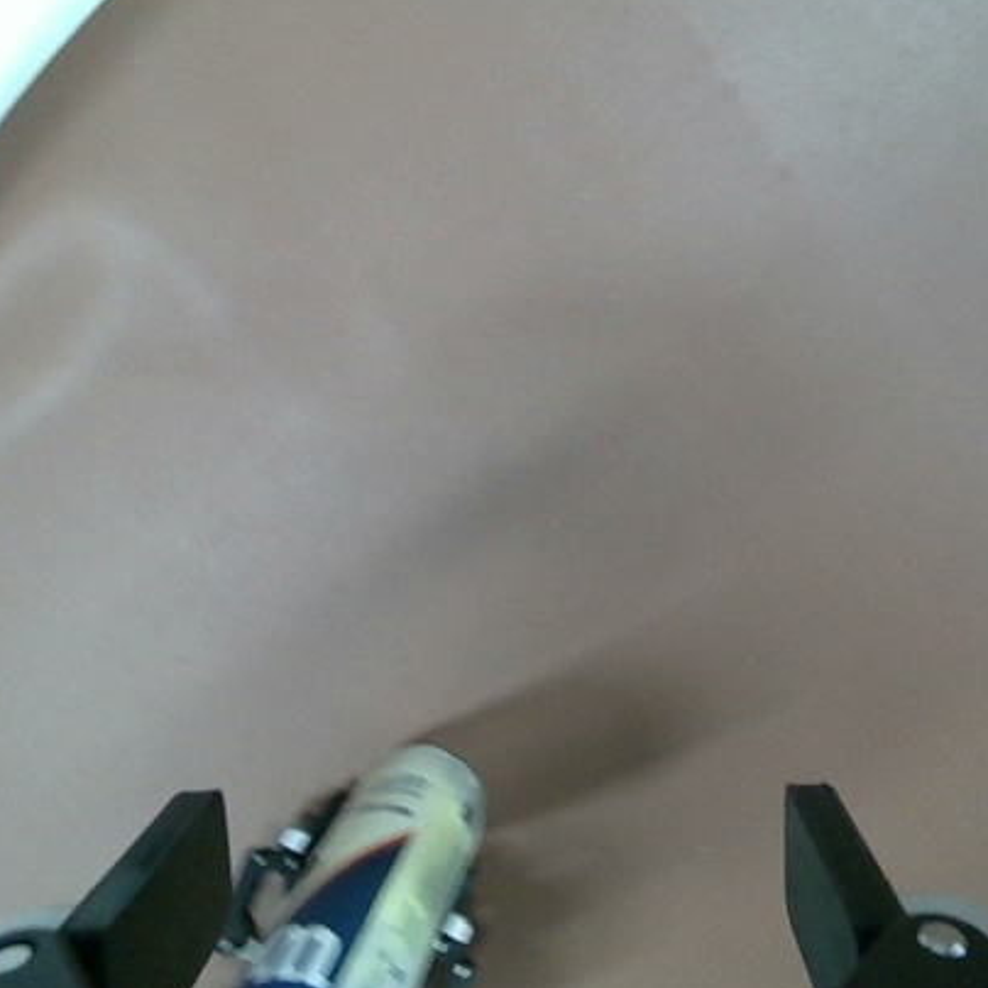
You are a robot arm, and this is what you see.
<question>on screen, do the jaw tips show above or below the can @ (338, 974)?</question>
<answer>Above.</answer>
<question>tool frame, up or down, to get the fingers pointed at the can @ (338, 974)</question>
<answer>Down.</answer>
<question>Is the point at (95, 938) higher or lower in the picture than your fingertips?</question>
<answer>Lower.</answer>
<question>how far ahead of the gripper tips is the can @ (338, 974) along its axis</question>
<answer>21.0cm.</answer>
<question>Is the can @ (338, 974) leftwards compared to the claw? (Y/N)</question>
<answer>Y.</answer>
